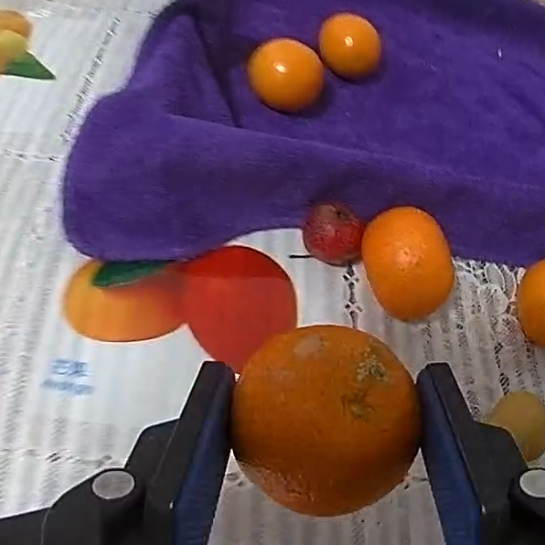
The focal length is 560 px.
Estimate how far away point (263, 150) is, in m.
0.195
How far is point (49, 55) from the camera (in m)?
0.248
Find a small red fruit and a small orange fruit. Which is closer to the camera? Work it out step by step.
Small red fruit: at (331, 229), depth ~ 20.7 cm
Small orange fruit: at (285, 72), depth ~ 24.2 cm
Depths: 20.7 < 24.2
Closer to the camera: small red fruit
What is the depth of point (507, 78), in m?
0.341
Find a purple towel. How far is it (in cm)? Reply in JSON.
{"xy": [478, 118], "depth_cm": 30.2}
